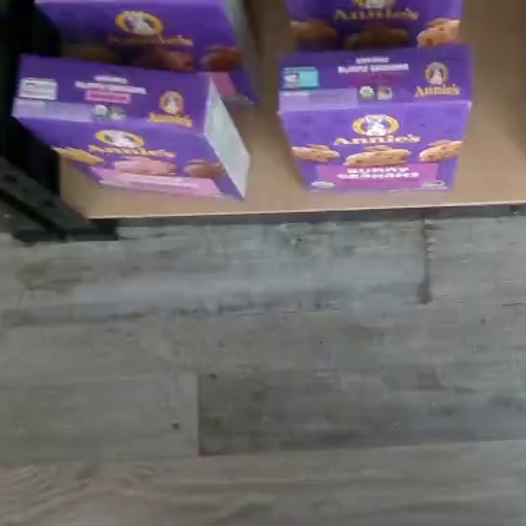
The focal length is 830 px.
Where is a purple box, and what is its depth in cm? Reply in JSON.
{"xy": [146, 130], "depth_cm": 60.9}
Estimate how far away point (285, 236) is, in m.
0.866
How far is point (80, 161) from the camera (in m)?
0.703
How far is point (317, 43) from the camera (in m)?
0.713
